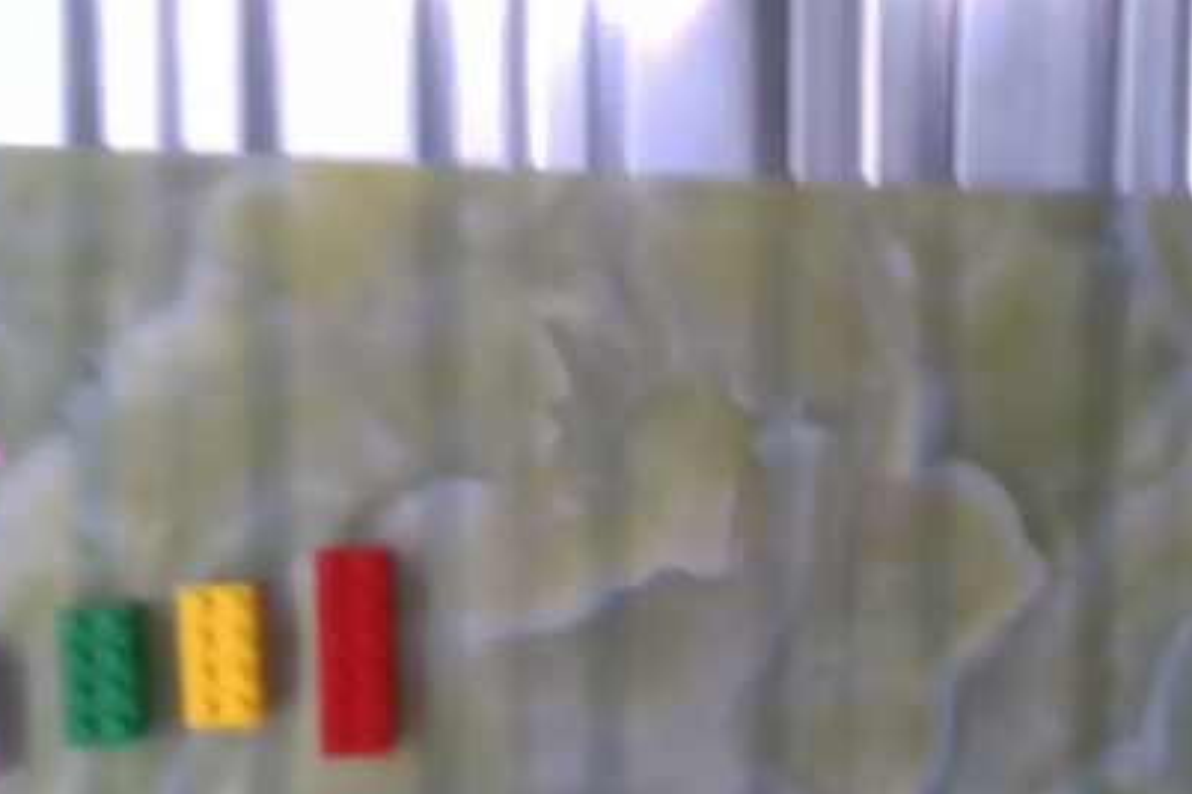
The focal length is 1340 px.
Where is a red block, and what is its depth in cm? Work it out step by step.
Position in the image: (352, 569)
Edges: (354, 548), (359, 753)
Size in the image = √((359 − 354)² + (753 − 548)²) = 205 px
True size ≈ 4.8 cm
Depth = focal length × true size / size in the image = 1340 × 4.8 / 205 = 31.4 cm
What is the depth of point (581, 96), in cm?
32.7
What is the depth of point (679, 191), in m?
0.328
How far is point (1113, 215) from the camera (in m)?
0.332
